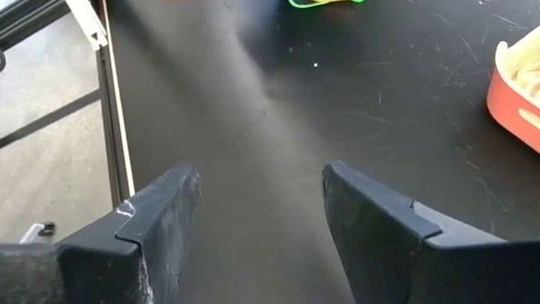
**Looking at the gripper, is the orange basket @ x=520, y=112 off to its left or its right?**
right

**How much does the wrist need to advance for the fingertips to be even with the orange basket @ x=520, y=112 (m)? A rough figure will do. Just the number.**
0.09

